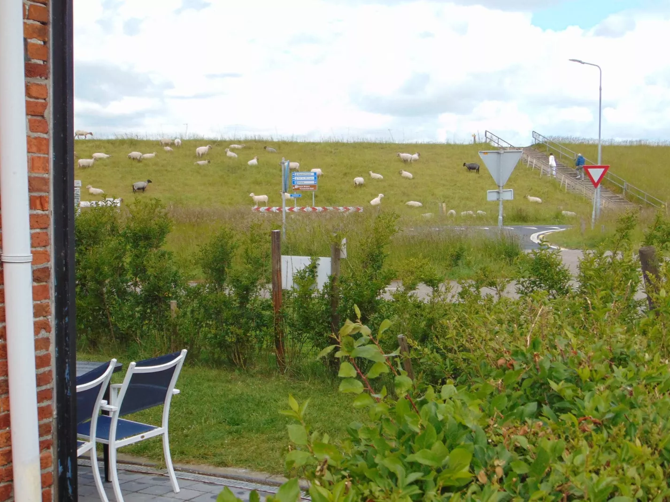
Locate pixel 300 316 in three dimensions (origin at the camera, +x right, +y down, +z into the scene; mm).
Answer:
(-375, 721, 7454)

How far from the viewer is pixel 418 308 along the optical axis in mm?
6880

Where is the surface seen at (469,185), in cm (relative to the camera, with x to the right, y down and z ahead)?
(890, -433, 4515)

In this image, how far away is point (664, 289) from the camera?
3900 mm

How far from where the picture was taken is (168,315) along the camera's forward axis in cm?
823

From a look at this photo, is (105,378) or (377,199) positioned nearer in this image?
(105,378)

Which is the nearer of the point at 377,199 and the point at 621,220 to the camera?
the point at 621,220

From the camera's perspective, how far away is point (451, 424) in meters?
1.94

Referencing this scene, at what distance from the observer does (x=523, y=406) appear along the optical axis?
2.29 m

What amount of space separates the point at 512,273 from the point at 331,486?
5.18 m

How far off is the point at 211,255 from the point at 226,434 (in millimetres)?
2623

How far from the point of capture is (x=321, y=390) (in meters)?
7.21

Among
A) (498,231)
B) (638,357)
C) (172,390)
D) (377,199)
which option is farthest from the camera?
(377,199)

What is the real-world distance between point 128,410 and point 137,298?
3.86 metres

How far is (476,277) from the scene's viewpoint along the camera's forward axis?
6.56 meters

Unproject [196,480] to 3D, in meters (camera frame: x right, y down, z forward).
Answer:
(-0.99, 1.64, 4.85)

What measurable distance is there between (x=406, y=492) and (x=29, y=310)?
2265mm

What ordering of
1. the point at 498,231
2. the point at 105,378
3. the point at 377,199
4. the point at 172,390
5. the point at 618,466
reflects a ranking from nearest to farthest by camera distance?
the point at 618,466, the point at 105,378, the point at 172,390, the point at 498,231, the point at 377,199

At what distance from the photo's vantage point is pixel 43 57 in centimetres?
339

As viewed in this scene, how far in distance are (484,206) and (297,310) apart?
108 feet

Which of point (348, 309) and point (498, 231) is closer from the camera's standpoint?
point (348, 309)

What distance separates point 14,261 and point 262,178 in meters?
41.2

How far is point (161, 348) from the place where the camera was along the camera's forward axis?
8.31 metres
